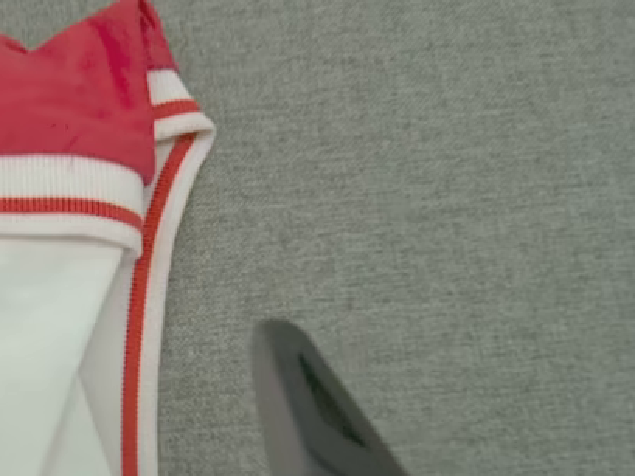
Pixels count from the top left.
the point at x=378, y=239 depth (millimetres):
181
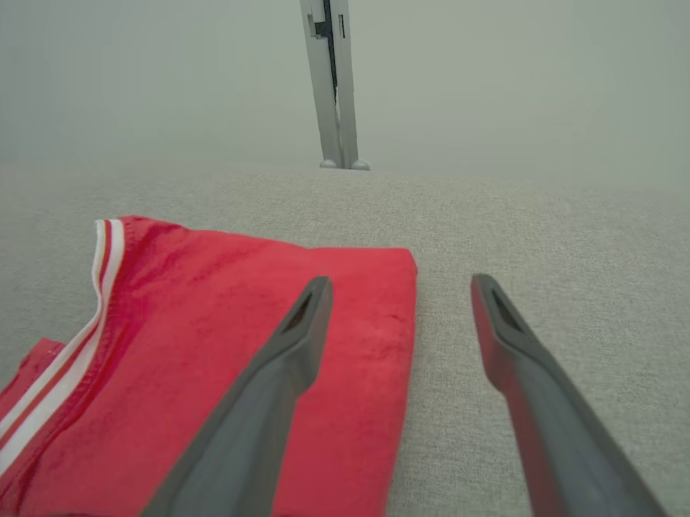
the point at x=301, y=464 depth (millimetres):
153
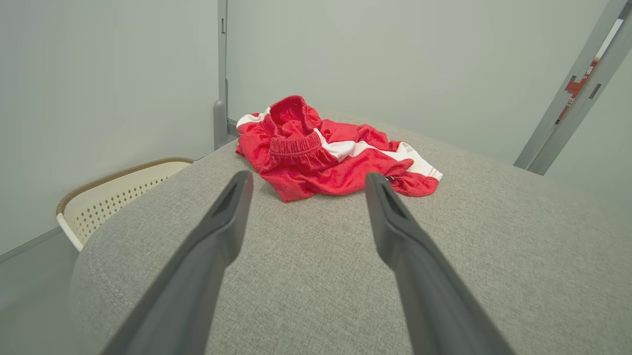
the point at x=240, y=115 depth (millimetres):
1048
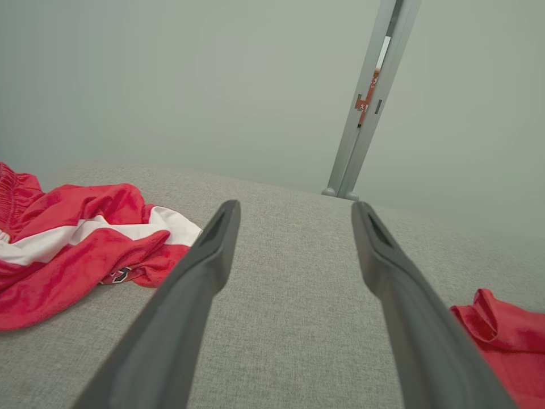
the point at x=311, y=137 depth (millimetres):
708
